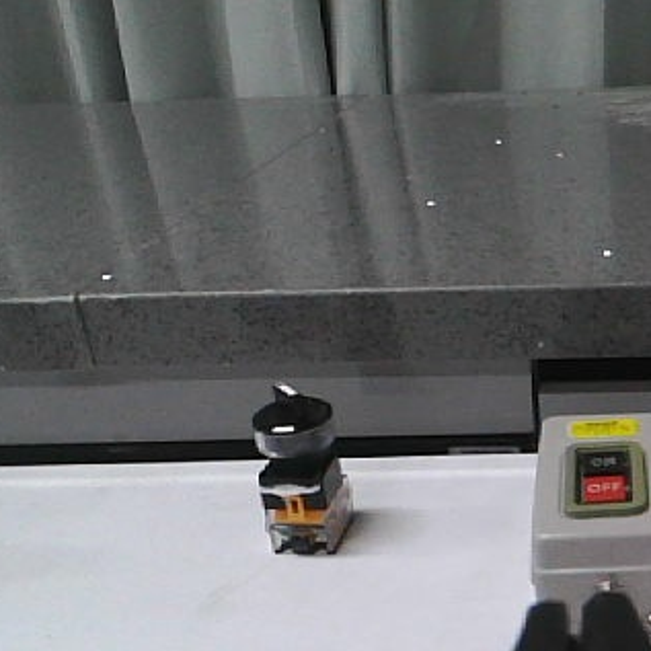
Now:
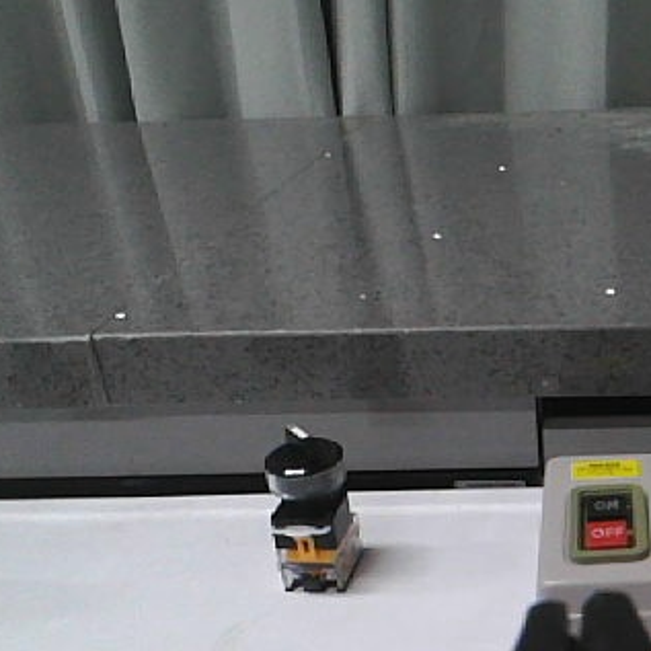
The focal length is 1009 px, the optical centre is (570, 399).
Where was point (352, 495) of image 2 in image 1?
[343, 460]
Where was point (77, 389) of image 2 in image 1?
[61, 350]
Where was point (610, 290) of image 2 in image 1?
[607, 252]
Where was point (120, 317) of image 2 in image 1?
[106, 278]
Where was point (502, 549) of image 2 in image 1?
[496, 512]
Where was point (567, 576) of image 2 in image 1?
[563, 529]
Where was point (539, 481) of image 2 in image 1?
[534, 444]
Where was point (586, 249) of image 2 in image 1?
[583, 215]
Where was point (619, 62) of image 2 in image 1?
[617, 42]
